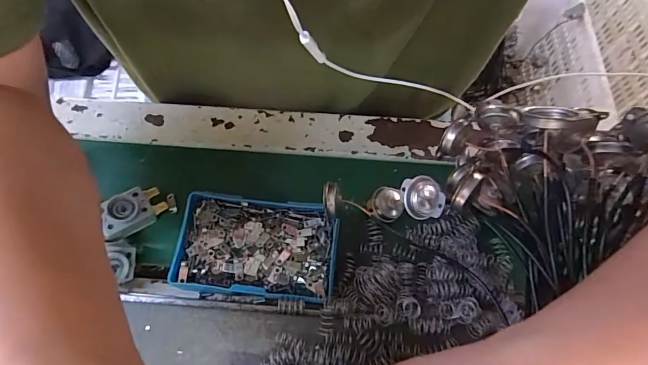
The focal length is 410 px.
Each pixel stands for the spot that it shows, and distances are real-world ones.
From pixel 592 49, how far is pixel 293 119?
80.0 centimetres

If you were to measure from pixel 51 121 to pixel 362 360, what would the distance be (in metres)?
0.230

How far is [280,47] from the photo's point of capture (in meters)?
0.325

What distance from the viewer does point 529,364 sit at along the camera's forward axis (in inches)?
6.12

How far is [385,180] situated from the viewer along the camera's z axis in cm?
33.8

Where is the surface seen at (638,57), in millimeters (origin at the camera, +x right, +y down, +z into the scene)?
(672, -267, 869)

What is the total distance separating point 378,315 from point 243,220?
124 mm

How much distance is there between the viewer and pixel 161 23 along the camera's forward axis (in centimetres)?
30.7

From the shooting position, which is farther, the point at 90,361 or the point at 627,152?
the point at 627,152

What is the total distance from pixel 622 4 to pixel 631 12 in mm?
30

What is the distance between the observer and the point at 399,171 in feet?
1.104

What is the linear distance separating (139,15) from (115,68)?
366mm

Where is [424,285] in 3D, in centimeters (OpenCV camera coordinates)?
(6.9, 7.1, 28.0)

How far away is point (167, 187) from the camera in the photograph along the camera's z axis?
343mm

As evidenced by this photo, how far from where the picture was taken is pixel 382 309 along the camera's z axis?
0.262 m

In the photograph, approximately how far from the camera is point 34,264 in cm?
13.5

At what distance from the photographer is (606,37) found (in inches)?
36.82

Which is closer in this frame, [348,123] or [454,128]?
[454,128]

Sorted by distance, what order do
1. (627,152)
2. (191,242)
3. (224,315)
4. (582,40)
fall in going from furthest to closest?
(582,40) > (191,242) > (224,315) > (627,152)

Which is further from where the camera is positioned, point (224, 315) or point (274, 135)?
point (274, 135)

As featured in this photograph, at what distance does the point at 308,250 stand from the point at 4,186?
0.195 m

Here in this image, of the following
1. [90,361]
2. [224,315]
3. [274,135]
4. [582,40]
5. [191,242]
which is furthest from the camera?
[582,40]

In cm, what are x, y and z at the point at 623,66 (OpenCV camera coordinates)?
(66.1, -25.5, 89.6)
